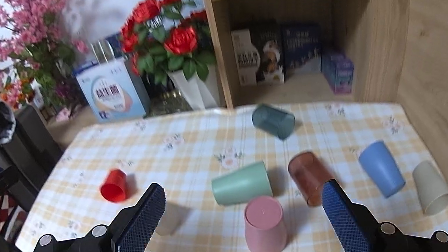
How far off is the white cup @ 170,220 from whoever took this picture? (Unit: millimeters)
Looks like 365 millimeters.
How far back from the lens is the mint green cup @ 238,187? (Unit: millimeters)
It's 377 millimeters away.
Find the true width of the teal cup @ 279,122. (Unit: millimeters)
Approximately 63 millimeters.
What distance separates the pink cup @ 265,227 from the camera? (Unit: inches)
Approximately 10.1 inches.
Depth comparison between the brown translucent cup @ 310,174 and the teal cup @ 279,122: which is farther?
The teal cup, it's more distant.
